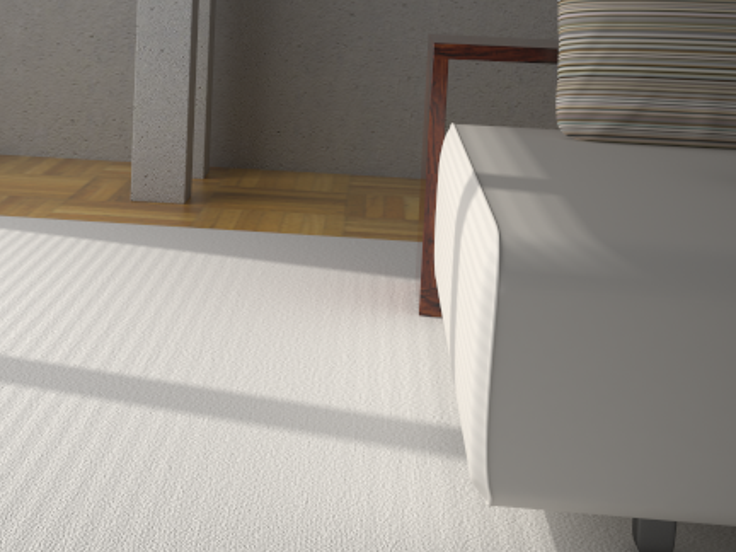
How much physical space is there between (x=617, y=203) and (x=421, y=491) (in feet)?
2.02

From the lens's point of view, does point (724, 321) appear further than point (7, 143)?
No

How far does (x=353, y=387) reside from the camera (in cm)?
335

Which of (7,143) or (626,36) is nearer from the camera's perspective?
(626,36)

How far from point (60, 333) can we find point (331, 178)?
2.75 meters

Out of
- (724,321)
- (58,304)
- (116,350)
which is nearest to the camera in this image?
(724,321)

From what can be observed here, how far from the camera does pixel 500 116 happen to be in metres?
6.31

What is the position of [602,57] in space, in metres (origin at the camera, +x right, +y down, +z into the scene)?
(0.55, -0.52, 3.61)

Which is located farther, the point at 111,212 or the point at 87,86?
the point at 87,86

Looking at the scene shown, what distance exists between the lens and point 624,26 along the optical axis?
3627 mm

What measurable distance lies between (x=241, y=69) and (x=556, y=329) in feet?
13.4

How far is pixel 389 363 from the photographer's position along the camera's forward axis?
11.7ft

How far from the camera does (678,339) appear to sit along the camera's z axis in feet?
7.84

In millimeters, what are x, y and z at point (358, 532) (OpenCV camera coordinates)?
(-20, 415, 2558)

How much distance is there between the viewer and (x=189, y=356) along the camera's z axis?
350 cm

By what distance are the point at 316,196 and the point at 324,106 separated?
676 mm

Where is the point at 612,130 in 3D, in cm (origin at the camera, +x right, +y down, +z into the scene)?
(57, -34, 359)

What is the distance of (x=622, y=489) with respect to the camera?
2441 millimetres

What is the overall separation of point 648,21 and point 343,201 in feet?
7.31

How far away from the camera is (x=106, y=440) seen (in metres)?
2.89

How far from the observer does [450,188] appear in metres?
3.34

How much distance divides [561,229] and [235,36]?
13.1 ft

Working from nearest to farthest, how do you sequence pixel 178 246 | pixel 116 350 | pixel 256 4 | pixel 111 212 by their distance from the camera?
pixel 116 350 → pixel 178 246 → pixel 111 212 → pixel 256 4
